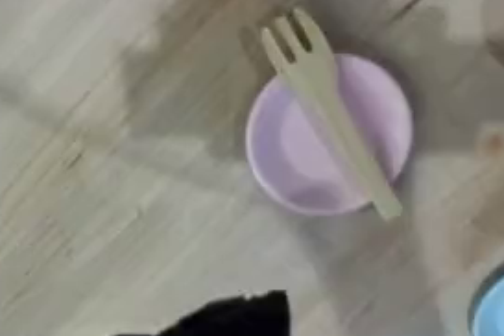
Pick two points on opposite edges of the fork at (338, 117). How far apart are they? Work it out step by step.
Real size ≈ 11.2 cm
Endpoints: (278, 16), (397, 215)
Size in the image = √((397 − 278)² + (215 − 16)²) = 232 px
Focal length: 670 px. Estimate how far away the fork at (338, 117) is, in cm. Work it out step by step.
Distance = focal length × real size / size in the image = 670 × 11.2 / 232 = 32.3 cm
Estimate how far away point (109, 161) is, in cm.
32.1
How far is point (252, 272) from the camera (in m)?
0.36
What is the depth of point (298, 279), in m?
0.37
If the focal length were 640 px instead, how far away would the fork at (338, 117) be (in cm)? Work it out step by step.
Distance = focal length × real size / size in the image = 640 × 11.2 / 232 = 30.9 cm
